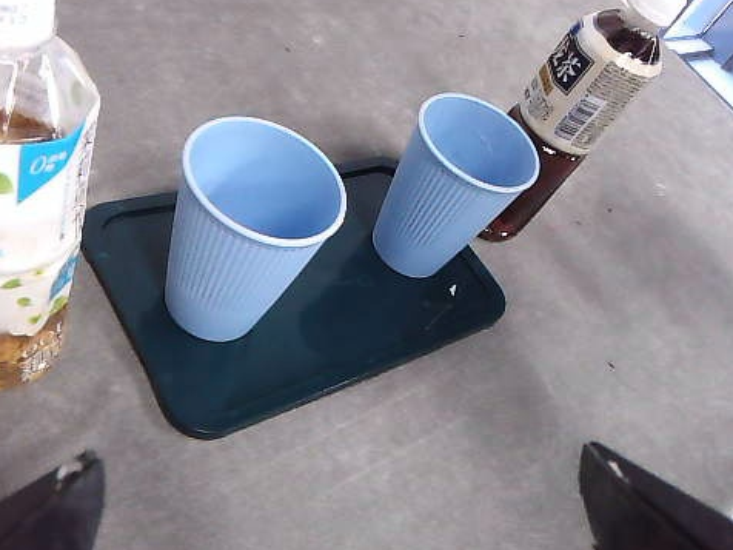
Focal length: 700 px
- Depth estimate for the spot at pixel (415, 318), please. Measure in cm. Number only.
= 48.1
- Does the spot at pixel (613, 341) appear closer to the camera than the spot at pixel (185, 529) in this picture? Write 1 for yes and 0 for no.
= 0
- Is the spot at pixel (157, 515) nearer than 66 centimetres to the camera or not? Write 1 for yes and 0 for no.
= 1
